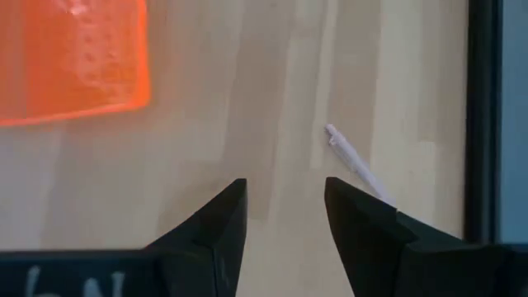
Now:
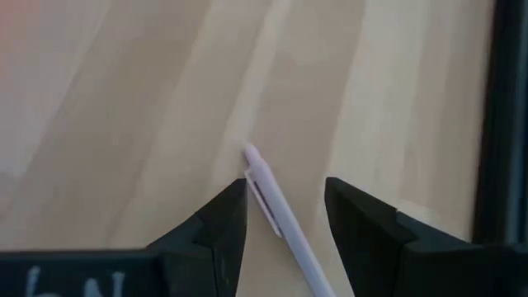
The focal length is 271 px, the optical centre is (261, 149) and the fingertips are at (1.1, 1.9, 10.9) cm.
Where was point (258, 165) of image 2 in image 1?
[336, 135]
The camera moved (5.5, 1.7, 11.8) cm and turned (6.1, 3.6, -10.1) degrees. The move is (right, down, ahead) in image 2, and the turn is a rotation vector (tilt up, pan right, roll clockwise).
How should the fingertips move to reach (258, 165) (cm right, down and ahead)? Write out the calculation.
In image 1: (336, 135)
Lens distortion: small
Without the rotation = (336, 135) rotated by (-6.1, -3.6, 10.1) degrees = (317, 175)
Shift in x = 317 - 258 = 59 px
Pixels from centre = 317 - 261 = 56 px
Depth = (focal length * move right - pixels from centre * move ahead) / shift = (271 * 5.5 - 56 * 11.8) / 59 = (1490.5 - 660.8) / 59 = 829.7 / 59 = 14.1 cm
Right of the camera = (x - centre x) * depth / focal length = (258 - 261) * 14.1 / 271 = -0.2 cm
Down from the camera = (y - centre y) * depth / focal length = (165 - 149) * 14.1 / 271 = 0.8 cm
From the fingertips = (right, down, depth) - fingertips = (-0.2, 0.8, 14.1) - (1.1, 1.9, 10.9) = (-1.3, -1.1, 3.2) cm
Between the fingers? no
